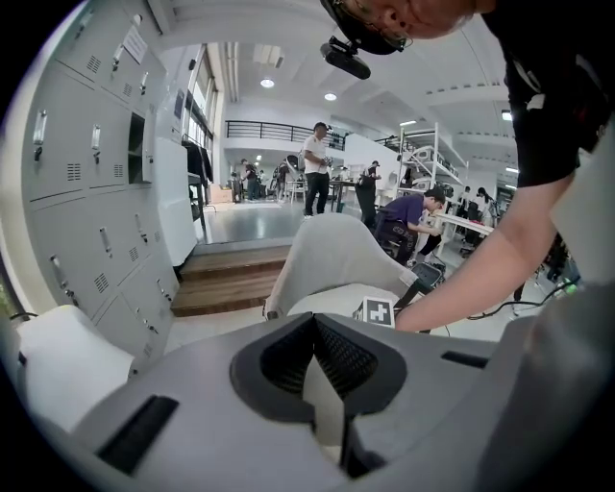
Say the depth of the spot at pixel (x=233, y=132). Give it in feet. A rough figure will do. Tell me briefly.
Approximately 16 feet.
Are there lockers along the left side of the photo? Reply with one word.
Yes
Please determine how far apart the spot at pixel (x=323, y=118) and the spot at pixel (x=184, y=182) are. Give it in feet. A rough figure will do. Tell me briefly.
Best guess: 23 feet.
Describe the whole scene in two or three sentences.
A wide fisheye view shows a bright, white indoor workspace with several people standing or sitting in the background. Light-coloured lockers line the left side, wooden steps lead up to a raised floor, and a pale chair stands near the middle. In the foreground are a grey gripper with dark jaws and a person leaning in from the right, with an arm reaching towards a small cube with a black-and-white marker.
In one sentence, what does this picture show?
A gripper-mounted camera looks out over a busy, bright workspace as a person in a black top reaches towards a small cube with a black-and-white pattern.
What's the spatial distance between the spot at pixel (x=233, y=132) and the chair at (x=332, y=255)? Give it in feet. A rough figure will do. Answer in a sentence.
I'd say 23 feet.
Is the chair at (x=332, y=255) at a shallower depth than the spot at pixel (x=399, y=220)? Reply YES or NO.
YES.
